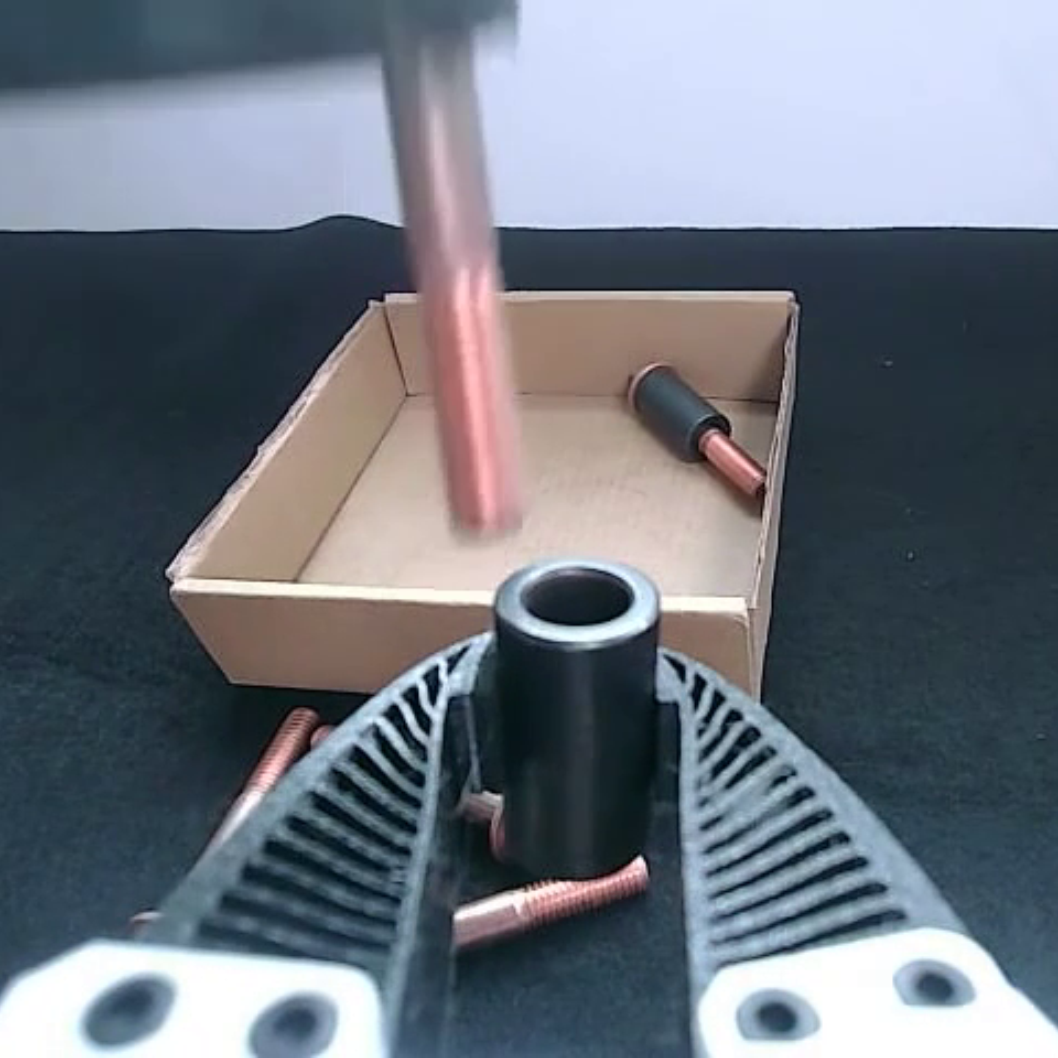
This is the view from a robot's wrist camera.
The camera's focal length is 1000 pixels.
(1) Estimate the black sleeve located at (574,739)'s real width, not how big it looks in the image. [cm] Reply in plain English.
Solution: The width of the black sleeve located at (574,739) is 1.9 centimetres.
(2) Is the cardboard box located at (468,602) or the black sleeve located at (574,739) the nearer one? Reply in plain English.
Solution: In the depth comparison of the cardboard box located at (468,602) and the black sleeve located at (574,739), the closer one is the black sleeve.
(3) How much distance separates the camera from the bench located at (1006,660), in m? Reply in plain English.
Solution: From where the picture was taken, the bench located at (1006,660) is about 0.272 metres away.
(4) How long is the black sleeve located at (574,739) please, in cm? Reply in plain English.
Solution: The longest measurement of the black sleeve located at (574,739) is around 3.9 centimetres.
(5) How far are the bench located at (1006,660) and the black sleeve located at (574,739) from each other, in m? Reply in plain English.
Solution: Measured in 3D, the distance from the bench located at (1006,660) to the black sleeve located at (574,739) is 0.194 metres.
